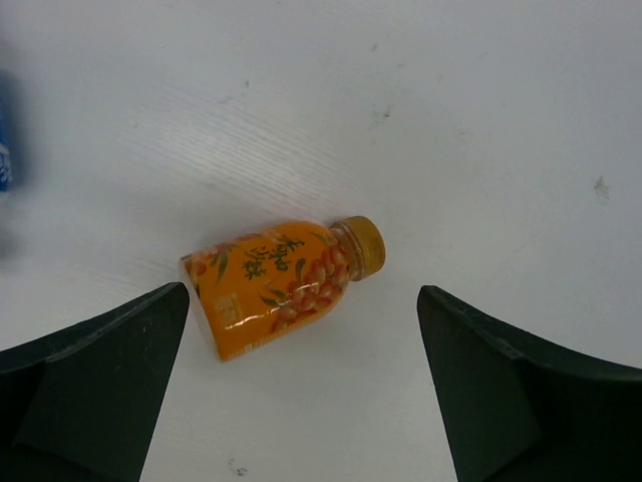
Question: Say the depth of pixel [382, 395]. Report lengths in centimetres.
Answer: 29.6

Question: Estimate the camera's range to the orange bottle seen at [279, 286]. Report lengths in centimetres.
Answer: 20.0

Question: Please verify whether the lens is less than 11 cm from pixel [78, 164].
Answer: No.

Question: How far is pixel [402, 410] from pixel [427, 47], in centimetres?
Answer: 26.5

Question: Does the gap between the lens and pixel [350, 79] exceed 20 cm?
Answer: Yes.

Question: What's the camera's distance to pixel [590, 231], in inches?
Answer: 12.5

